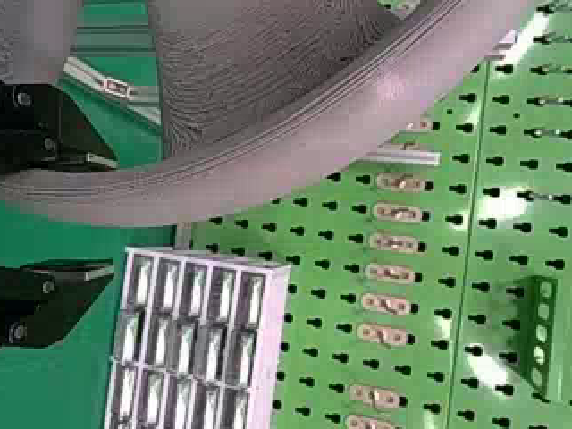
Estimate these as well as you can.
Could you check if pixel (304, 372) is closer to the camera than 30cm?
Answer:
no
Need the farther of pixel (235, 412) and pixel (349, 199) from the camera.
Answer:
pixel (349, 199)
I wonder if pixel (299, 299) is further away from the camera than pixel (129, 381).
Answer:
yes
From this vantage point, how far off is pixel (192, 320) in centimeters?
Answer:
roughly 51.9cm
